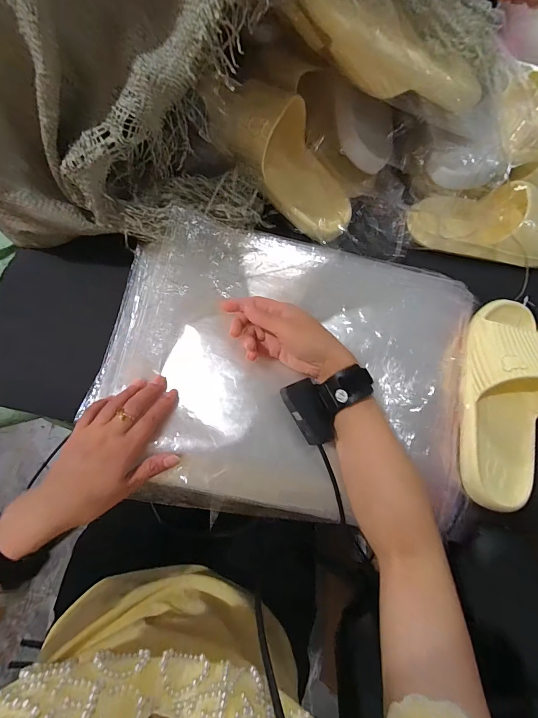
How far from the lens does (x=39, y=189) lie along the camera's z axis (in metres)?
0.34

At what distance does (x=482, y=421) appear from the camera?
1.298ft

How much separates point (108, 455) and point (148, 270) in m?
0.20

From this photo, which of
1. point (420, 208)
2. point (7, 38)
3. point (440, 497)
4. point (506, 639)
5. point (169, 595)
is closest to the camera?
point (7, 38)

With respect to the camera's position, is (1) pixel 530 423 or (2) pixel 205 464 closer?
(2) pixel 205 464

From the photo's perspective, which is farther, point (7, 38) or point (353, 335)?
point (353, 335)

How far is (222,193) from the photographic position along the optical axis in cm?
37.4

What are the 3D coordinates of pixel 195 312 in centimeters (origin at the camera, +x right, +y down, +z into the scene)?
(-8.6, -5.5, 39.8)

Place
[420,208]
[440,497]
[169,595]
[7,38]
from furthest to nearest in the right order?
[420,208], [169,595], [440,497], [7,38]

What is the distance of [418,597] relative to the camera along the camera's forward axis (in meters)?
0.29

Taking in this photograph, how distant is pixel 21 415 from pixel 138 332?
45.3cm

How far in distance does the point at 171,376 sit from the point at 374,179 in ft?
1.26

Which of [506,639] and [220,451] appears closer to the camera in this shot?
[220,451]

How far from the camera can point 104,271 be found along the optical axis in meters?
0.46

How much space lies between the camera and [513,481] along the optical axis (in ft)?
1.27

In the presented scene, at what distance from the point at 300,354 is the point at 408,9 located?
343 millimetres

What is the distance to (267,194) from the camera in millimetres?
415

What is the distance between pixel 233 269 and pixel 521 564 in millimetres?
853

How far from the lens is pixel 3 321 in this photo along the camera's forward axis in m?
0.41

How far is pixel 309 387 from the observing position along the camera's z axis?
0.36 m

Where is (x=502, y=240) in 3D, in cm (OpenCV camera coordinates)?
(31.2, -15.8, 45.3)

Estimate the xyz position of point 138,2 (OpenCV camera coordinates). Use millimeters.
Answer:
(-101, -276, 263)

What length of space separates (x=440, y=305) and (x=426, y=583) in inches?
11.37
